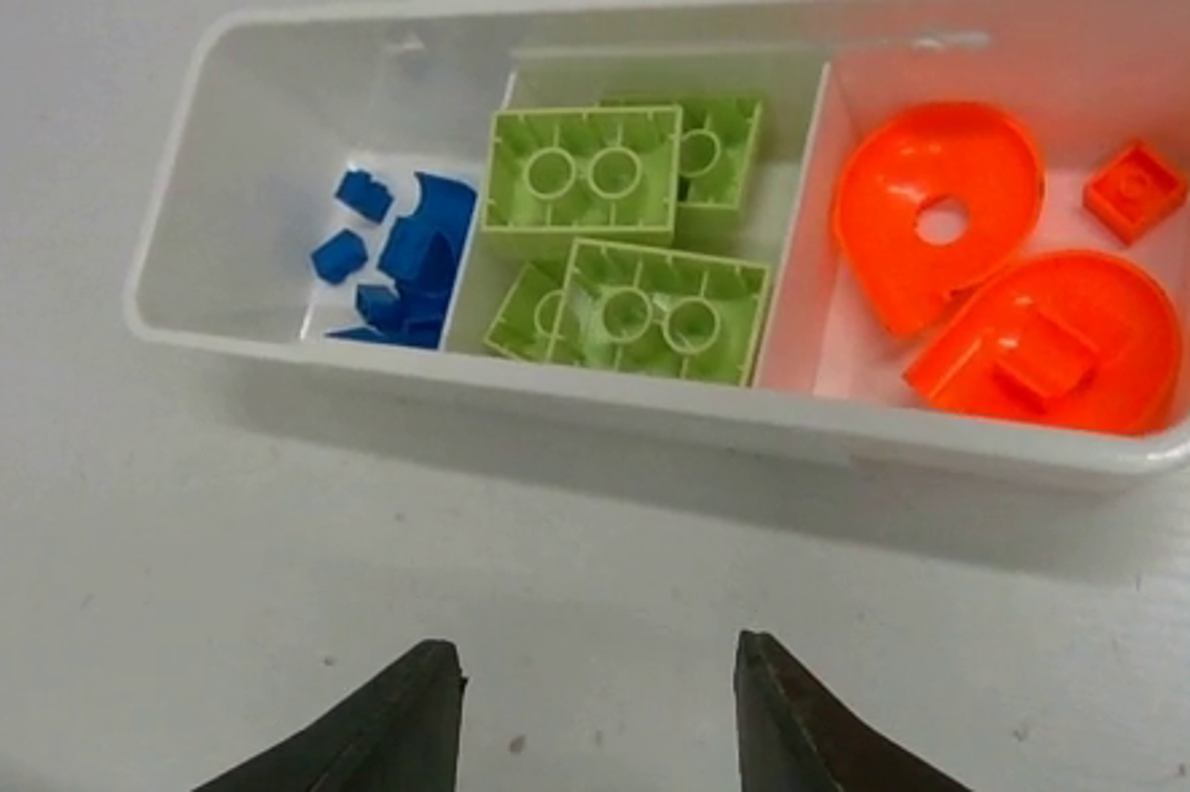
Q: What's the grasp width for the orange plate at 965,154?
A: About 4.7 cm.
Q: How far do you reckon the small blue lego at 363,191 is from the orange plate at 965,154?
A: I'd say 18.4 cm.
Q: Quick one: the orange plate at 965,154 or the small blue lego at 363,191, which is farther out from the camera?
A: The small blue lego.
